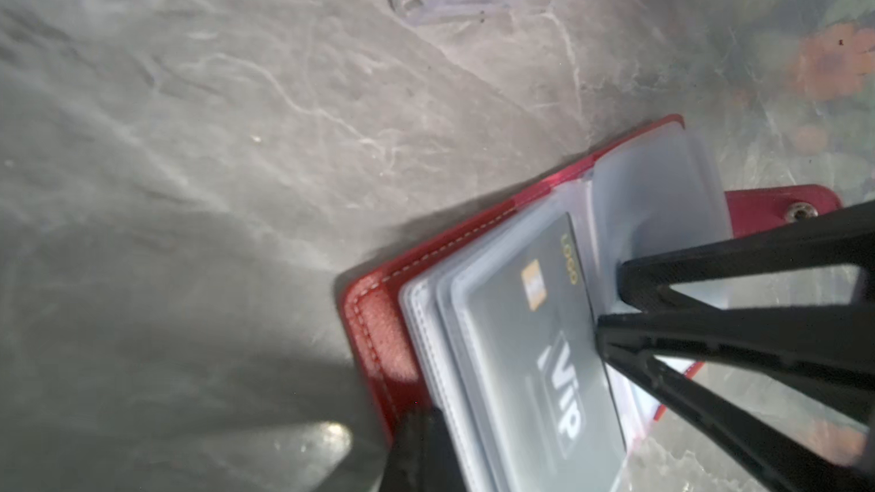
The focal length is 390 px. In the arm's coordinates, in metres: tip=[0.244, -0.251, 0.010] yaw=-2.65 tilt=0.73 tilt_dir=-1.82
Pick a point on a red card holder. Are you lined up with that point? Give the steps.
Red card holder: at (375, 327)
Spot straight below the gripper: (413, 424)
Gap right in the picture ≈ -0.012 m
Gap up in the picture ≈ 0.024 m
Picture right, in the arm's axes = (cos(yaw), sin(yaw)) = (cos(-2.65), sin(-2.65)) = (-0.882, -0.472)
Picture up, in the arm's axes = (-sin(yaw), cos(yaw)) = (0.472, -0.882)
Move = gap right × picture right + gap up × picture up = -0.012 × (-0.882, -0.472) + 0.024 × (0.472, -0.882) = (0.022, -0.016) m
Target = tip + move = (0.244, -0.251) + (0.022, -0.016) = (0.266, -0.267) m
Length of the move = √(0.022² + (-0.016)²) = 0.027 m
Lined up (within 0.02 m)? 0.027 ≥ 0.02, so no
